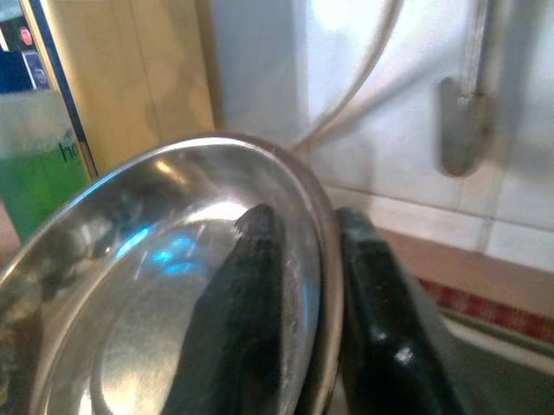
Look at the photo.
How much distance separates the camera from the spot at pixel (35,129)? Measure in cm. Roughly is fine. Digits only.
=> 24
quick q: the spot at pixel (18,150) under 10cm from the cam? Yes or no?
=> no
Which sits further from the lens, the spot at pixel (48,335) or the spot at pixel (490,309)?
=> spot at pixel (490,309)
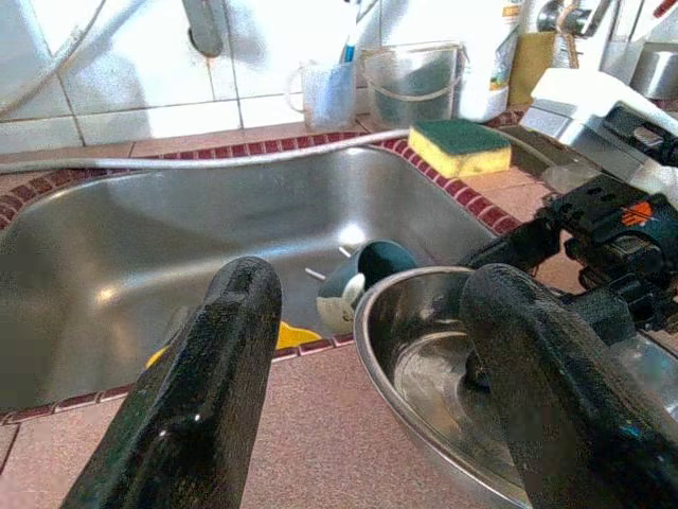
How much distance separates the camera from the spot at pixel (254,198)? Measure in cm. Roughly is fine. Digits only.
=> 52
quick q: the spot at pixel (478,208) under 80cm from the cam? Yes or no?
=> yes
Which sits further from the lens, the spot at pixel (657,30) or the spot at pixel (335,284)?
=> spot at pixel (657,30)
